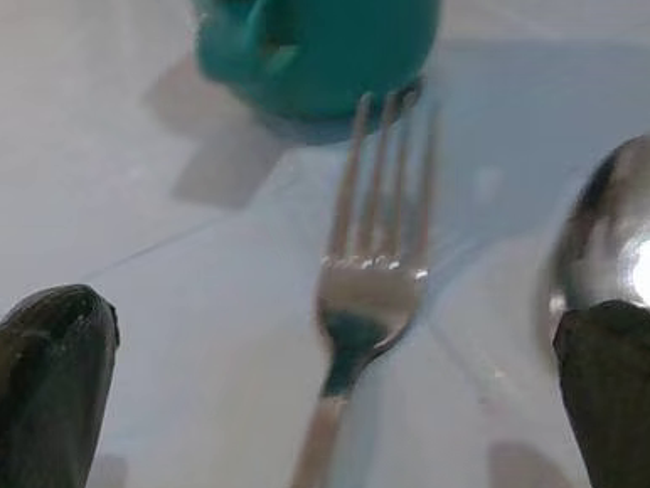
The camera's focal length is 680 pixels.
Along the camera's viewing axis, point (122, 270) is 0.17 m out.
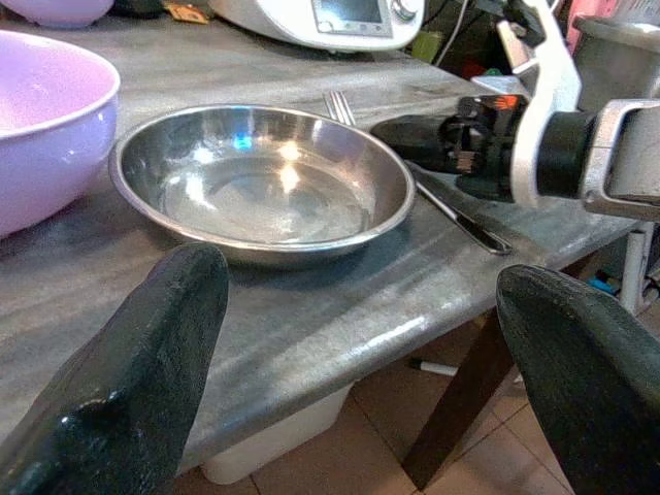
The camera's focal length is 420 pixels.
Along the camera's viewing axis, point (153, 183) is 0.22 m out.
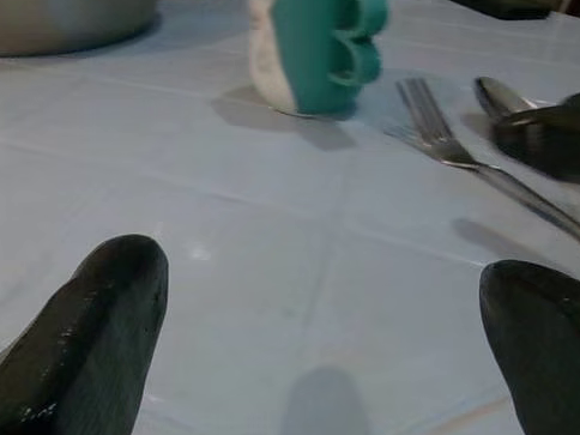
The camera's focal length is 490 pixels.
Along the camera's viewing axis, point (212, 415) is 0.14 m out.
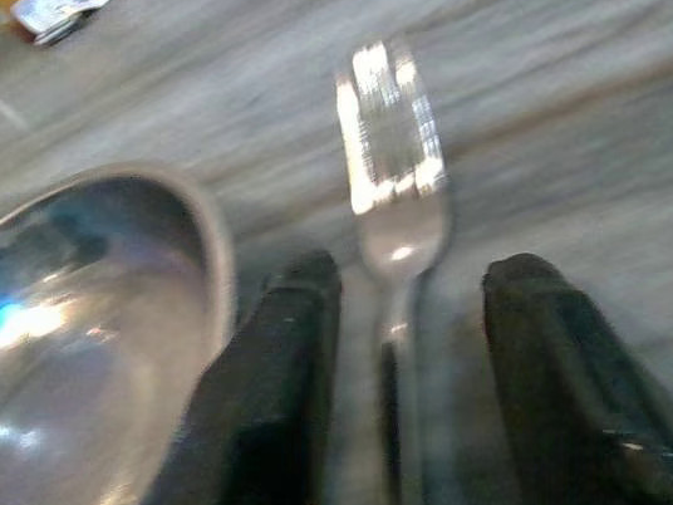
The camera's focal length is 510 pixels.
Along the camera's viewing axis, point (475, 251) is 0.11 m out.
